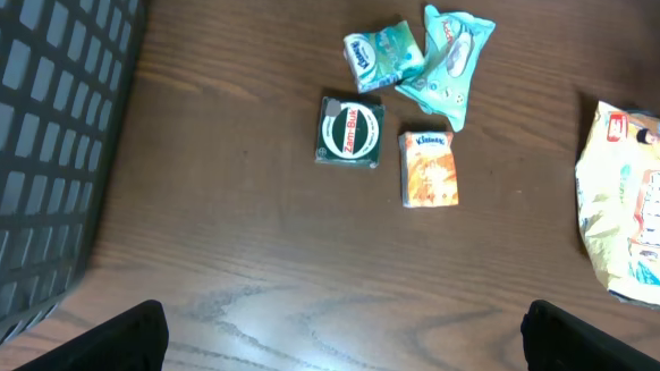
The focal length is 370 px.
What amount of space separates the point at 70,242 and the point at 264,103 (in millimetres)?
211

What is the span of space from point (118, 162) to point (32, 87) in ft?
0.49

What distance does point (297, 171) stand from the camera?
1.246ft

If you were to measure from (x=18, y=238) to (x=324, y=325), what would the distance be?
0.26 metres

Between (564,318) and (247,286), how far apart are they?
32.7 centimetres

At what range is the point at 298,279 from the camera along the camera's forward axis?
1.217ft

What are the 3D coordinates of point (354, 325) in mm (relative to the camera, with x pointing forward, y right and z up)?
(370, 25, -142)

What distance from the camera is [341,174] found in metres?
0.38

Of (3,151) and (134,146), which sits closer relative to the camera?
(3,151)

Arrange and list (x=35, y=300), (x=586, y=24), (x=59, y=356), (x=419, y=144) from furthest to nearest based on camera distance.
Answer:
1. (x=586, y=24)
2. (x=419, y=144)
3. (x=35, y=300)
4. (x=59, y=356)

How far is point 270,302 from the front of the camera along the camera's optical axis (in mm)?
368

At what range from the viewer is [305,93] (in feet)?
1.27

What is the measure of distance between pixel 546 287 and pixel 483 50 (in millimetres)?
267

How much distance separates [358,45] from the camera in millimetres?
358

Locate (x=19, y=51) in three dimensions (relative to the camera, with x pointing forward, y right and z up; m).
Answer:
(0.211, -0.173, 0.075)

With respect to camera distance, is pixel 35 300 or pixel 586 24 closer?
pixel 35 300

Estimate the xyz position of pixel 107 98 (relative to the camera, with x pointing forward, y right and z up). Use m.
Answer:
(0.318, -0.189, 0.074)

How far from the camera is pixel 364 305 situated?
37.2 centimetres

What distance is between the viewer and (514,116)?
0.40 meters

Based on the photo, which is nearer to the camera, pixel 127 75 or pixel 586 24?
pixel 127 75

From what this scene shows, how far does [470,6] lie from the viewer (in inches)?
16.04

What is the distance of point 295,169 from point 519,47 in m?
0.29

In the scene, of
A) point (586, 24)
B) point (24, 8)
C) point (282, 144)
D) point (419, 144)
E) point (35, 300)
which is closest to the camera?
point (24, 8)
